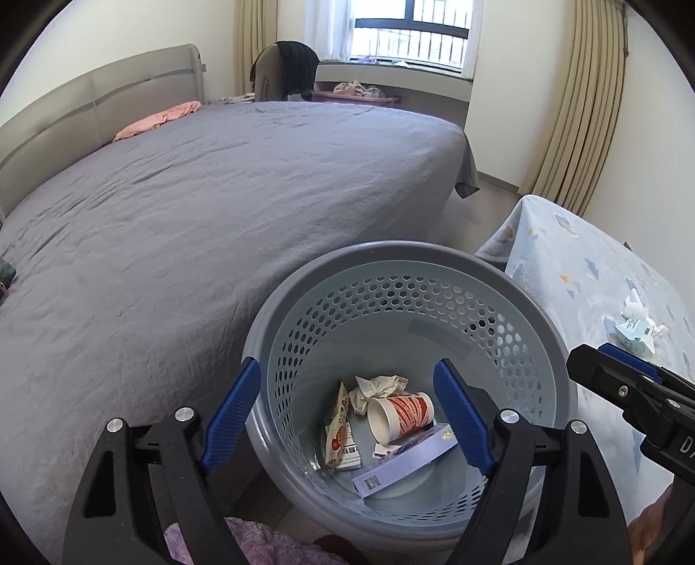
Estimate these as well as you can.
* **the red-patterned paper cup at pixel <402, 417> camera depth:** 32.4 centimeters
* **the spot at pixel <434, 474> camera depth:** 30.7 centimeters
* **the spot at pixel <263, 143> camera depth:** 47.1 centimeters
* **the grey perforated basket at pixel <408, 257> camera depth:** 26.9 centimeters
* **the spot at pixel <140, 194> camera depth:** 31.9 centimeters
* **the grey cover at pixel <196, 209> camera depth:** 27.6 centimeters
